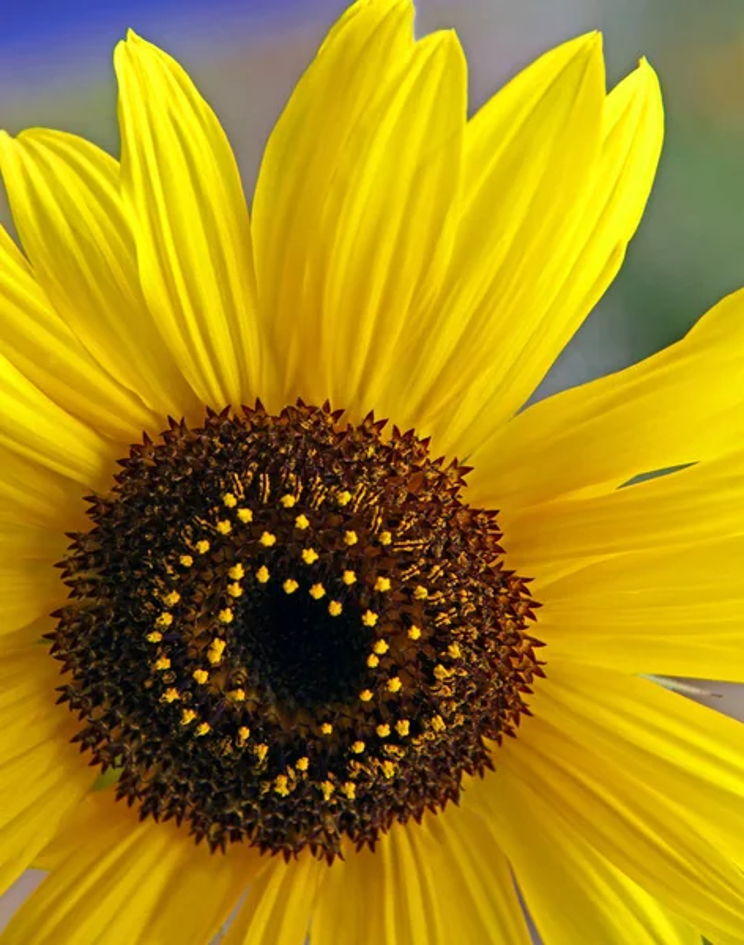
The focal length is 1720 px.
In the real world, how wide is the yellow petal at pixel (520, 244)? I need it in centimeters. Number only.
1.5
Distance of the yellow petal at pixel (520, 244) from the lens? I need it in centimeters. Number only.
17.7
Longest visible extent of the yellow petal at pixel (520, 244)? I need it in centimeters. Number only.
4.5
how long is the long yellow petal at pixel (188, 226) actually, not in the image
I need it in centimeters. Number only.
3.9
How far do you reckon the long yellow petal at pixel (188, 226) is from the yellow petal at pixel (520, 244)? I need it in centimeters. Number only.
3.4
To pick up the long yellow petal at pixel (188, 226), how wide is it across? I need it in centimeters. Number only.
1.2
